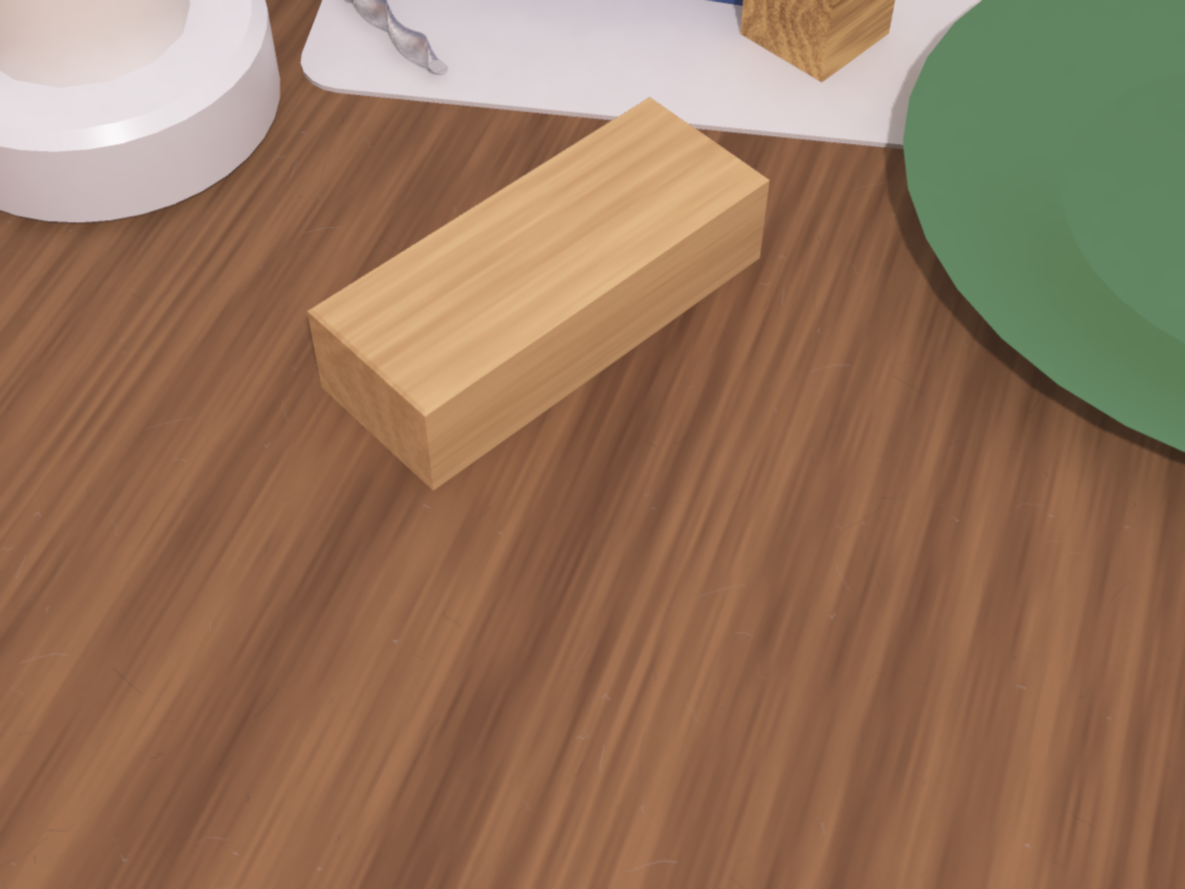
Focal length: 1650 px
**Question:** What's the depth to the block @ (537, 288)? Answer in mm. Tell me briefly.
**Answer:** Somewhere near 420 millimeters.

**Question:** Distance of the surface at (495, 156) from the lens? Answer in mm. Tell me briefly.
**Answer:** That's 497 millimeters.

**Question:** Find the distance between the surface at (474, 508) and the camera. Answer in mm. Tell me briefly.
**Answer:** It's 417 millimeters away.

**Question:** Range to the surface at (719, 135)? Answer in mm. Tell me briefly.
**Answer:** Around 504 millimeters.

